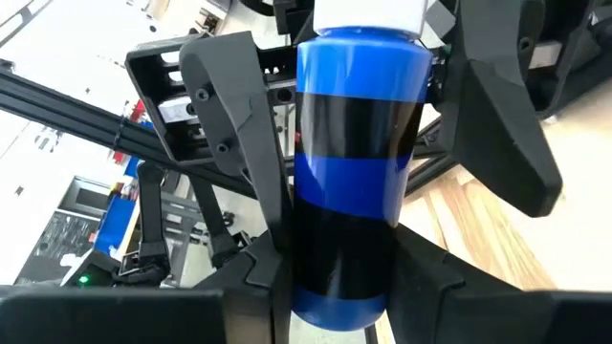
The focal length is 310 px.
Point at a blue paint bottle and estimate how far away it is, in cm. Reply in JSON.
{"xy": [364, 65], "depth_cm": 7.1}
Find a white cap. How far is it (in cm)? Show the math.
Pixel: (396, 14)
Edges: (314, 19), (424, 19)
Size in pixels = 424 - 314 = 110 px
Real size ≈ 2.7 cm
Distance from the camera = focal length * real size / size in pixels = 310 * 2.7 / 110 = 7.6 cm
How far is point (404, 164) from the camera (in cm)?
8.2
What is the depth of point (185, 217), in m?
3.301
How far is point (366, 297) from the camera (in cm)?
8.7
